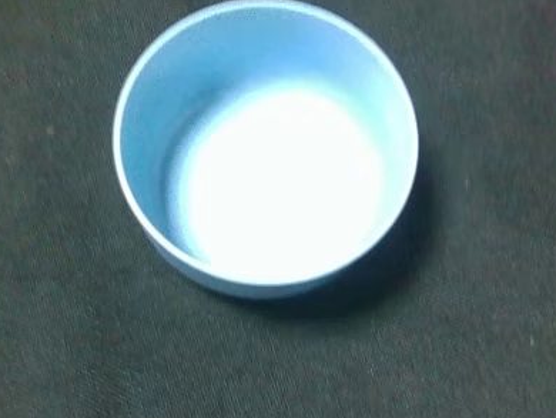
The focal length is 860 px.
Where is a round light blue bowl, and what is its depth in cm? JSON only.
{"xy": [265, 121], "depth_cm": 37.0}
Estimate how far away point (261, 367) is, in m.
0.355
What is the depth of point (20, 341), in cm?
35.2
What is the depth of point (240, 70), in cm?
36.3
